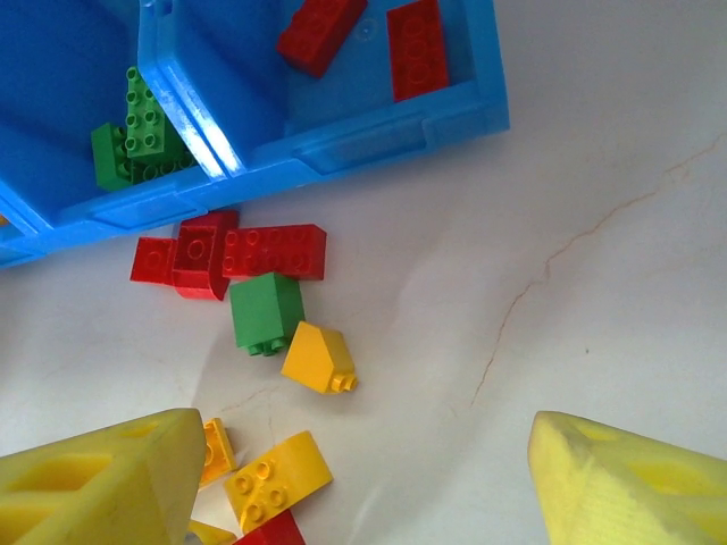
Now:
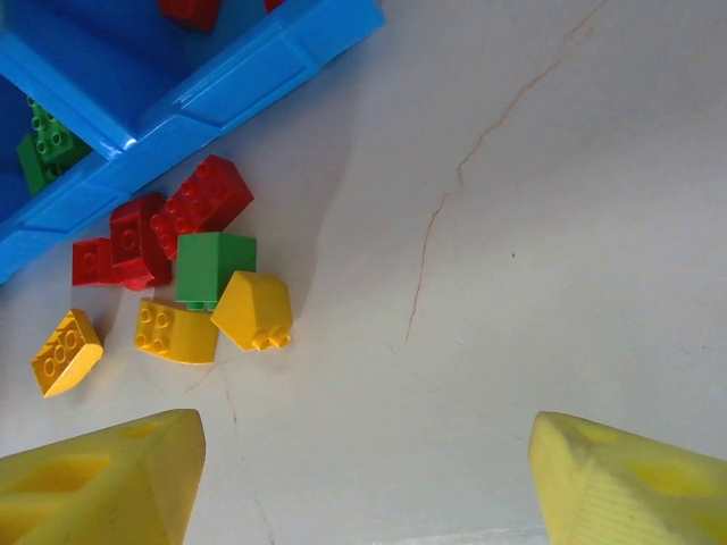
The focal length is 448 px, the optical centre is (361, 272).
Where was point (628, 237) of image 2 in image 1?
[695, 359]
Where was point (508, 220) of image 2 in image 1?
[586, 319]
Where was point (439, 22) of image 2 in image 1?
[547, 127]
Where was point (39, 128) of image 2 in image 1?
[131, 125]
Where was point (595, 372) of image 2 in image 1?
hidden
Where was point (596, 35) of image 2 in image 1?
[691, 178]
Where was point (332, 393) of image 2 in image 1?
[385, 443]
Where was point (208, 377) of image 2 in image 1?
[252, 402]
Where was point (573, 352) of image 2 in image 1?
hidden
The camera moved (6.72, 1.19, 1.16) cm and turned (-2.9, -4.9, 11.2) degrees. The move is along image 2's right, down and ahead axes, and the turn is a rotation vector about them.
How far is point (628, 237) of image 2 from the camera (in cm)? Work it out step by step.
Same point in image 1: (695, 359)
Lens distortion: small
Without the rotation = (695, 359) rotated by (2.9, 4.9, -11.2) degrees = (766, 267)
Disparity in x = 766 - 628 = 138 px
Pixels from centre = 766 - 361 = 405 px
Depth = (focal length * move right - pixels from centre * move ahead) / disparity = (448 * 6.72 - 405 * 1.16) / 138 = (3010.56 - 469.8) / 138 = 2540.76 / 138 = 18.4 cm
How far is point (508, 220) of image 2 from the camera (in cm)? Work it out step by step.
Same point in image 1: (586, 319)
Lens distortion: small
Without the rotation = (586, 319) rotated by (2.9, 4.9, -11.2) degrees = (639, 248)
Disparity in x = 639 - 508 = 131 px
Pixels from centre = 639 - 361 = 278 px
Depth = (focal length * move right - pixels from centre * move ahead) / disparity = (448 * 6.72 - 278 * 1.16) / 131 = (3010.56 - 322.48) / 131 = 2688.08 / 131 = 20.5 cm
